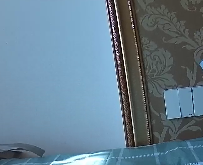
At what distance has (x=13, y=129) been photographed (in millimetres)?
842

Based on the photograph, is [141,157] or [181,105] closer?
[141,157]

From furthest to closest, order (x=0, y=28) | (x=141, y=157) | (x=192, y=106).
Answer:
(x=0, y=28) > (x=192, y=106) > (x=141, y=157)

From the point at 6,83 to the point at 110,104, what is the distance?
16.11 inches

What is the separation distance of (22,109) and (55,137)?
0.165 m

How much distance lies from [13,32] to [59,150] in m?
0.482

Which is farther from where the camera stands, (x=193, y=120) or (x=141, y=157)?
(x=193, y=120)

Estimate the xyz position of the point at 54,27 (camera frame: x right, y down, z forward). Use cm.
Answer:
(-16.5, -20.2, 81.9)

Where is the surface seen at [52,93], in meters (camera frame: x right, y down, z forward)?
(-0.173, 0.038, 0.816)

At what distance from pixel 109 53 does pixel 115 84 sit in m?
0.105

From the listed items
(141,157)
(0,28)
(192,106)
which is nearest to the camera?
(141,157)

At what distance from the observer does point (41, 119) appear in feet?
2.698

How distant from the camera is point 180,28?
2.273 ft

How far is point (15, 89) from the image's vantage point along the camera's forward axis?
0.844 meters

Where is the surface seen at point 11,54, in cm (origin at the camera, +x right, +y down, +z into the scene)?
(-34.4, -11.5, 85.1)

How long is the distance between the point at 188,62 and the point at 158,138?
0.831 feet

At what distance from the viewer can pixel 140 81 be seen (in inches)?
27.46

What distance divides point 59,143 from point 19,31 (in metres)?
0.447

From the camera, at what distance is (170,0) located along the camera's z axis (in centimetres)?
69.9

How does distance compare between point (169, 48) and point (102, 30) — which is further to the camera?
point (102, 30)

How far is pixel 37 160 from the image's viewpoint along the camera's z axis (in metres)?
0.630

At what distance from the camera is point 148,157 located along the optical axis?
21.16 inches

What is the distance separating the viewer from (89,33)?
79.4 cm
